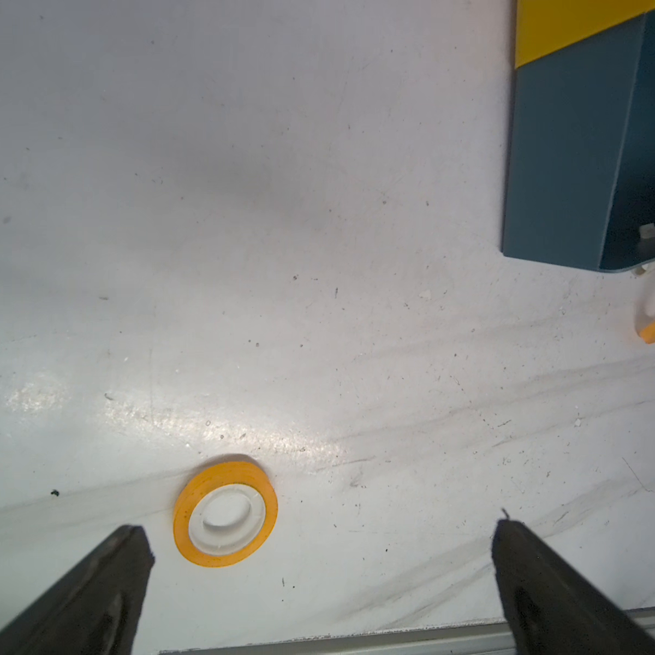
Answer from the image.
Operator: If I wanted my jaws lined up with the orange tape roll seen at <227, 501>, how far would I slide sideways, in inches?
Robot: Left by 1.7 in
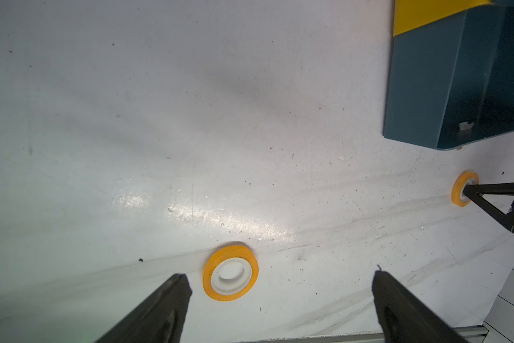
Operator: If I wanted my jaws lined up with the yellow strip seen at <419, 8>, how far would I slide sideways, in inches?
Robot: Right by 4.9 in
